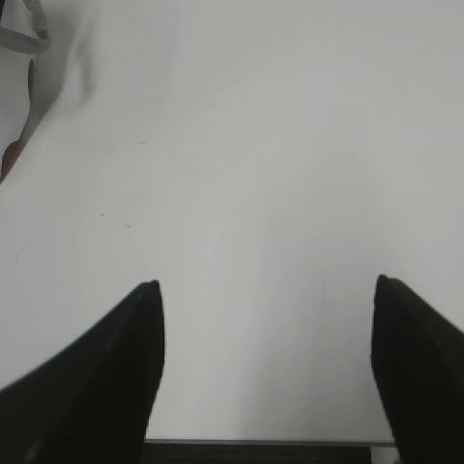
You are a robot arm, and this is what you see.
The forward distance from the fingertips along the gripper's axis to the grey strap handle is 31.5 cm.
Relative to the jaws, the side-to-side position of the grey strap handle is 20.4 cm left.
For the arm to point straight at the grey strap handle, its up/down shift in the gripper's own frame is 4.3 cm up.
